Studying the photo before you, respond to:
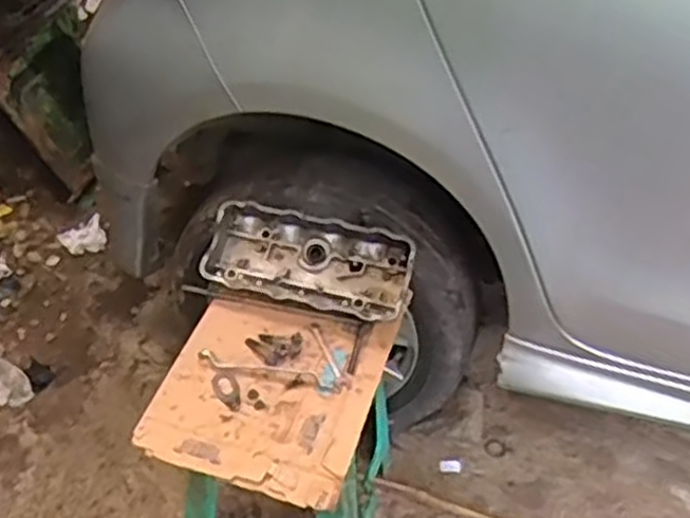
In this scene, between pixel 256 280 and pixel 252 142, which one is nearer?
pixel 256 280

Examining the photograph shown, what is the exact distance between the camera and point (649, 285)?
3.813 ft

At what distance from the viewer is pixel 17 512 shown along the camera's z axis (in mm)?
1401

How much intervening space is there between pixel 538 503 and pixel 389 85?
0.883 meters

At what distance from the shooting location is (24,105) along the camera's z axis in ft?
5.903

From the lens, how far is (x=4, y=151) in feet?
6.156

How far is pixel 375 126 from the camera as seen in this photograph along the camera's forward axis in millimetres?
1109

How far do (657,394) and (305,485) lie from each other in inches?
24.08

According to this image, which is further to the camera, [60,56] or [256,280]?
[60,56]

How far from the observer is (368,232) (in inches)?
48.07

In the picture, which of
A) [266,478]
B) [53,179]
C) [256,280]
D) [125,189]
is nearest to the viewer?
[266,478]

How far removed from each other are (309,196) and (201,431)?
416mm

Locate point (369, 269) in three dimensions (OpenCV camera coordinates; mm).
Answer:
(37, 16, 1234)

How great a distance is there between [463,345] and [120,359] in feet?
2.427

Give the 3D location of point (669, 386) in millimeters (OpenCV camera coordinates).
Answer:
(505, 198, 1263)

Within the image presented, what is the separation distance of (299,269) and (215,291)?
0.138 meters

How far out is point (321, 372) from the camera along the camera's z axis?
3.676ft

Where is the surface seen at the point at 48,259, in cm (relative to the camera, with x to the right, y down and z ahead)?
(-68.1, 0.1, 179.7)

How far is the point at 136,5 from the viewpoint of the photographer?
1.188 m

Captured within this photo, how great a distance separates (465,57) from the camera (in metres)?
1.030

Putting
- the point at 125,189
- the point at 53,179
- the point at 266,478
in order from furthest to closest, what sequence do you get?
the point at 53,179 → the point at 125,189 → the point at 266,478

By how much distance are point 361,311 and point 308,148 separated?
1.184 ft

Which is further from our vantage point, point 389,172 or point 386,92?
point 389,172
